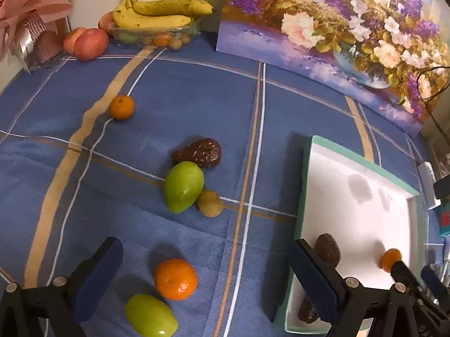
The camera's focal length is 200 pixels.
Operator: right or left: where does the dark avocado have to go to get to the small orange at <122, 107>?
Robot: left
Operator: On the image's horizontal axis, does the small orange at <122, 107> fall left or right of the small brown fruit at <209, 203>?
Robot: left
Operator: Given a 0.04 m finger opening, is the small brown fruit at <209, 203> too wide? Return a boolean.
Robot: false
Operator: Starting from the small brown fruit at <209, 203>, which way in the image do you go to reach the dark avocado: up or down?
Robot: up
Operator: Tell me: right or left, which way does the green fruit at <150, 317> have to move to be centred across the width of the photo?
Robot: right
Operator: The dark avocado stays where it is. Does the green fruit at <150, 317> need to move up or down in the image to get there?
Robot: up
